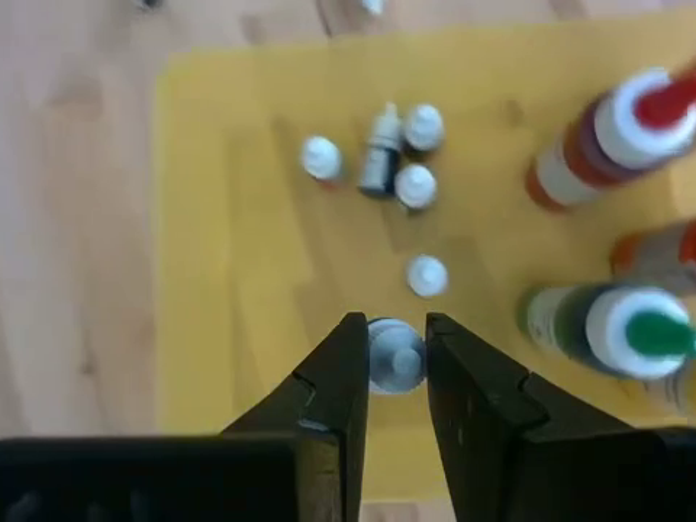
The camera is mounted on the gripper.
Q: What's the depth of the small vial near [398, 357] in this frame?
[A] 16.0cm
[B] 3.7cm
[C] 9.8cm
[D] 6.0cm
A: C
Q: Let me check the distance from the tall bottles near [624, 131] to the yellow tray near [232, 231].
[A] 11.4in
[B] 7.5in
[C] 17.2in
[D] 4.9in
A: B
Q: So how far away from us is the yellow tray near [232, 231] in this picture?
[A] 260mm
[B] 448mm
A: A
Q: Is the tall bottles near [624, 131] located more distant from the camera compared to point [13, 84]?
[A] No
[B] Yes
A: A
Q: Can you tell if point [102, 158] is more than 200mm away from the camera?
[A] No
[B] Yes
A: B
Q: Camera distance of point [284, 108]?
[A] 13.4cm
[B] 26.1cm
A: B
